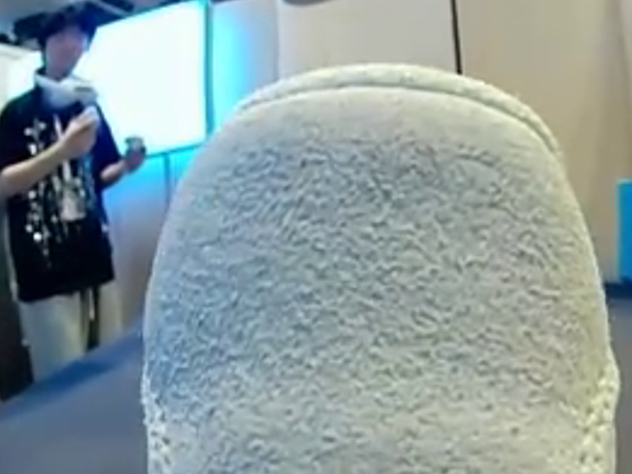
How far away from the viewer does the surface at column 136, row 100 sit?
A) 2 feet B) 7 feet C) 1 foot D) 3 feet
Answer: B)
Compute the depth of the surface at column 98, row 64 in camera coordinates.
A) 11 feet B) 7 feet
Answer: B)
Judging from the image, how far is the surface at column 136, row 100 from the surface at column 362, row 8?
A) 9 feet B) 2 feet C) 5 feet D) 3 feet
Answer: D)
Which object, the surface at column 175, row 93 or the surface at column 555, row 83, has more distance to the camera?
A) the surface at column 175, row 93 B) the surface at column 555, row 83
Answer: A)
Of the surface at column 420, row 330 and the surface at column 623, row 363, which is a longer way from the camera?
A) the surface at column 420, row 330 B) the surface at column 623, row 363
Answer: B)
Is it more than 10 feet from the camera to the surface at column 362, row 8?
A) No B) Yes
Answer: A)
